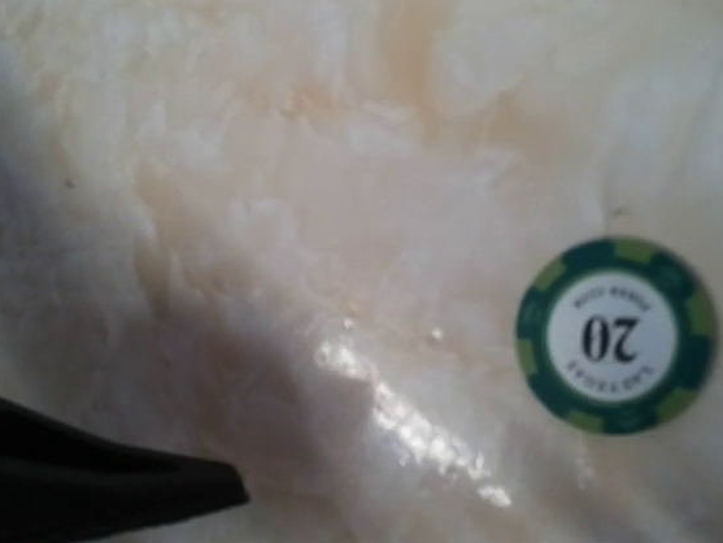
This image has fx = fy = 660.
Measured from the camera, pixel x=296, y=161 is 0.173 m away.
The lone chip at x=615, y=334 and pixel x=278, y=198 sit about 0.093 m from each other.
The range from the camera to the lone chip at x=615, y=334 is 0.129 m.
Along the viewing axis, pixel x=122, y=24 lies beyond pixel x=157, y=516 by 0.076 m.
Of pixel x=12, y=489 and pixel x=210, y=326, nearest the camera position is pixel x=12, y=489.
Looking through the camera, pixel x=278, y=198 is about 0.175 m away.
